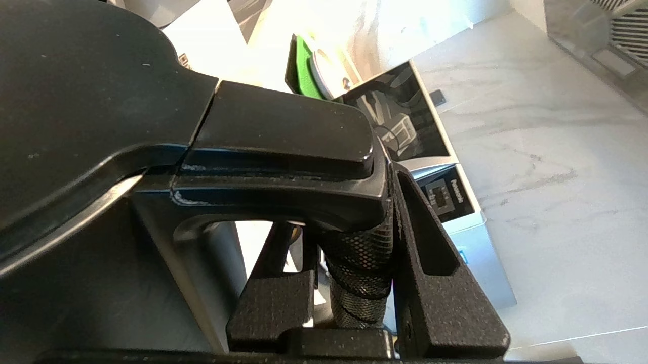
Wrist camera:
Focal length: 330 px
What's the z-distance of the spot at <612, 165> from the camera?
roughly 29.9 inches
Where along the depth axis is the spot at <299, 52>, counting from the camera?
roughly 34.9 inches
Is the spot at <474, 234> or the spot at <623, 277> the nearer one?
the spot at <474, 234>
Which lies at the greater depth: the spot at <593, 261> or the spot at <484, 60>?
the spot at <484, 60>
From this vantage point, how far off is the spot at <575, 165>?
roughly 31.6 inches
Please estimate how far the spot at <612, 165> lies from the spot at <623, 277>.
roughly 11.1 inches
